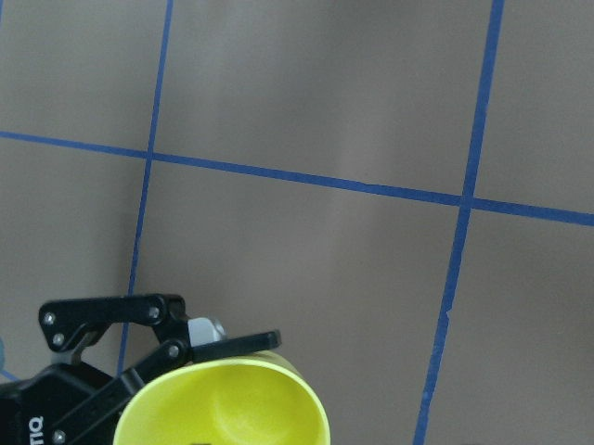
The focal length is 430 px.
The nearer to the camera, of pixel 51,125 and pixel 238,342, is pixel 238,342.
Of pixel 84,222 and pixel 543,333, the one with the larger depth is pixel 84,222.
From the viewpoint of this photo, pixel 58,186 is 0.665m away.
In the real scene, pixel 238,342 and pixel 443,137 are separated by 0.300m, point to point.
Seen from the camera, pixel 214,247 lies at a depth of 0.523m.
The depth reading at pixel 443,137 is 0.401m.
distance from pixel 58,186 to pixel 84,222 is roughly 0.085m
